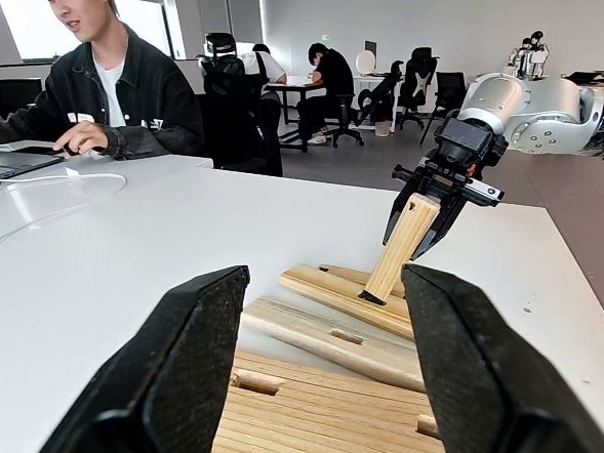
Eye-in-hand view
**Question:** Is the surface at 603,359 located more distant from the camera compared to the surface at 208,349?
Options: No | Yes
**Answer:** Yes

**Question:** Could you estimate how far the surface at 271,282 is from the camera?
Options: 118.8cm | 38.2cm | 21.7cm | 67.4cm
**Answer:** 38.2cm

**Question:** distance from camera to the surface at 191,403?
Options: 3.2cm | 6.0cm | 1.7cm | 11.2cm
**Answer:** 6.0cm

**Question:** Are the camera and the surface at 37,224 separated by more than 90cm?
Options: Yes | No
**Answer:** No

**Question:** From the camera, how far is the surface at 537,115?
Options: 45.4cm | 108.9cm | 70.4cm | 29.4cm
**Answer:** 29.4cm

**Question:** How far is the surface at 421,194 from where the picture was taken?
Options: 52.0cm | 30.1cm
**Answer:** 30.1cm

